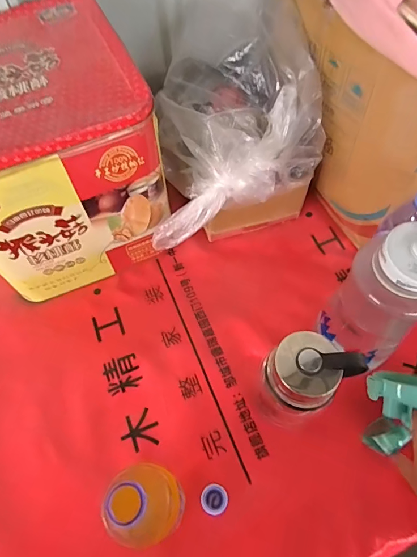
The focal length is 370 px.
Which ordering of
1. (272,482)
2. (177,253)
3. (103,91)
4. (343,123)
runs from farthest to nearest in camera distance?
(177,253) > (343,123) > (272,482) > (103,91)

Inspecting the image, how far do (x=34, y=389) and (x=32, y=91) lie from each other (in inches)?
15.44

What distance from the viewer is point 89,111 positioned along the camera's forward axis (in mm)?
399

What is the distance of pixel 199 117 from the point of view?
463mm

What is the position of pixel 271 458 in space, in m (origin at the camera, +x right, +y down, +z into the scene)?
(0.081, 0.231, 0.473)

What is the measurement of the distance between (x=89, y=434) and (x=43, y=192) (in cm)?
31.9

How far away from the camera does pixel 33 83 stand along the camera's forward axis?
0.43 meters

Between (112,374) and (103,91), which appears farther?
(112,374)

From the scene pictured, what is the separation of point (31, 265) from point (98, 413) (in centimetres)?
22.5

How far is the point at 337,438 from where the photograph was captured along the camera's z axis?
1.550ft

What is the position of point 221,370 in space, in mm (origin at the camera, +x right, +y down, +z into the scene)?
(19, 132, 529)

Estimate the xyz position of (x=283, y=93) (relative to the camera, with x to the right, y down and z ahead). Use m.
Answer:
(0.094, -0.230, 0.459)

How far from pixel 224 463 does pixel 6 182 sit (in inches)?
16.49

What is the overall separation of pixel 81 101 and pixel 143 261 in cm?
27.2

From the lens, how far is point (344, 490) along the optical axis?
0.45 metres

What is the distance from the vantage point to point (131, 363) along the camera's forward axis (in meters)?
0.54

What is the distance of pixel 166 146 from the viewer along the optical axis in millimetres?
540

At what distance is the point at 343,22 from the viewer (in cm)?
42.2

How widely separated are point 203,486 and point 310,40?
1.937 ft

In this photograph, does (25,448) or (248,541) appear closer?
(248,541)

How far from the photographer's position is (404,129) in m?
0.43

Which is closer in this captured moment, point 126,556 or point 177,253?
point 126,556

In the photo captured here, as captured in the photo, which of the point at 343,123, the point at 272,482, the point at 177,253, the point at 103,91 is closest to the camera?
the point at 103,91
